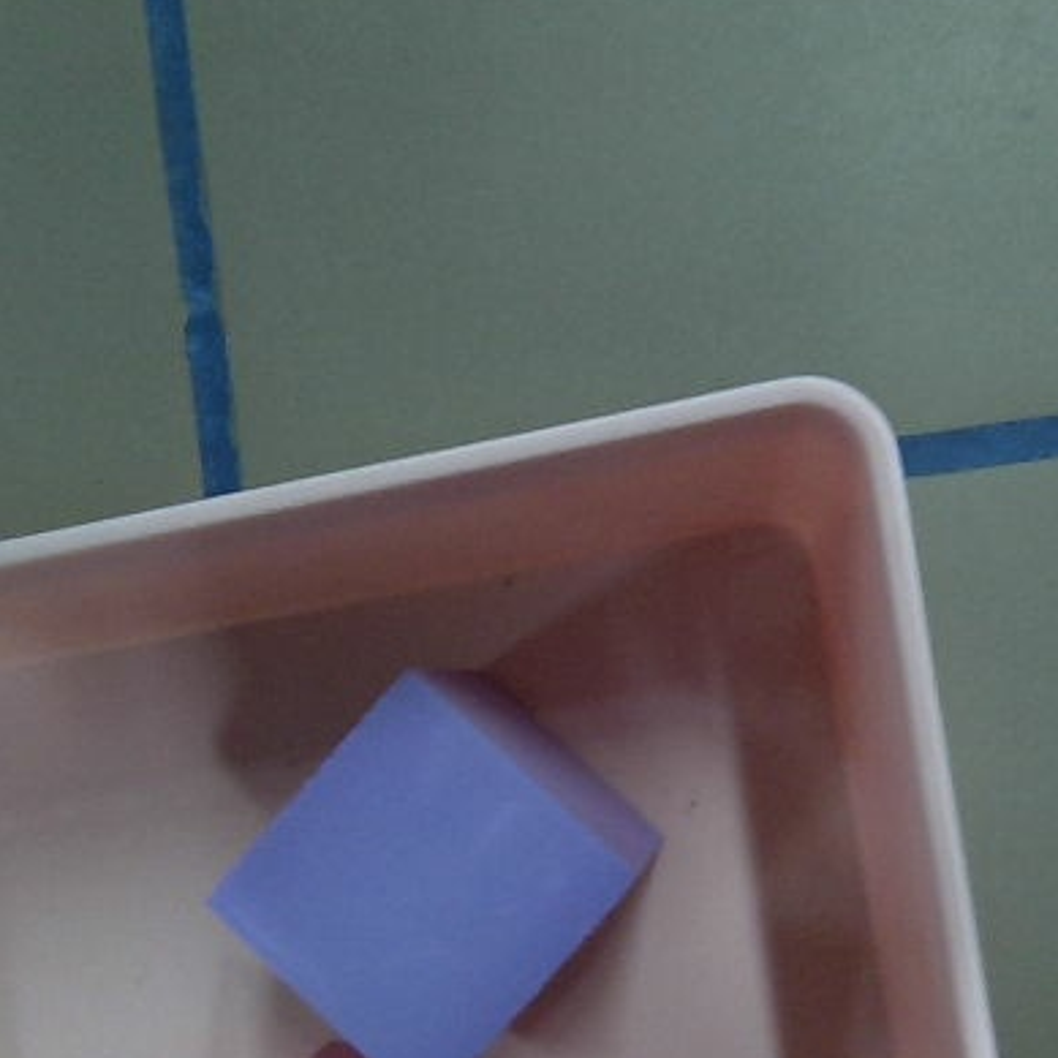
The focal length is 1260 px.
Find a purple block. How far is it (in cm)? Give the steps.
Pixel: (450, 852)
Endpoints: (318, 772), (547, 977)
Span in the image = sqrt((547 - 318)^2 + (977 - 772)^2) = 307 px
Actual span ≈ 6.0 cm
Distance = focal length * actual span / span in the image = 1260 * 6.0 / 307 = 24.6 cm
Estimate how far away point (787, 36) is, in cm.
30.2
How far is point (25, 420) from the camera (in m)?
0.317
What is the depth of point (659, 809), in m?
0.299
